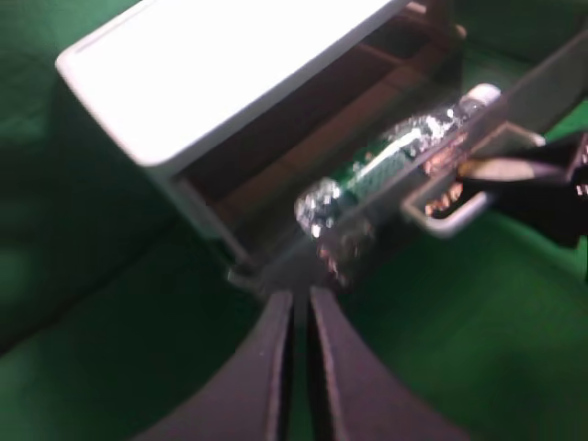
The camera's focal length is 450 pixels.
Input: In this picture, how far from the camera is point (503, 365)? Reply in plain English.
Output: 46.0 cm.
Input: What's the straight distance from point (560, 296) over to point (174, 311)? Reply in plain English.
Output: It's about 45.4 cm.
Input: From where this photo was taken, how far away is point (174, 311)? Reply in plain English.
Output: Around 59.1 cm.
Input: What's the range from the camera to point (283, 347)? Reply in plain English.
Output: The depth is 8.7 cm.
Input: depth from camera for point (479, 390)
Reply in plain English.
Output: The camera is 45.2 cm from point (479, 390).
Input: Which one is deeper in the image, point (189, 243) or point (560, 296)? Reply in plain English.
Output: It's point (189, 243).
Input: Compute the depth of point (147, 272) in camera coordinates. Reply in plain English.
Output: Close to 63.8 cm.
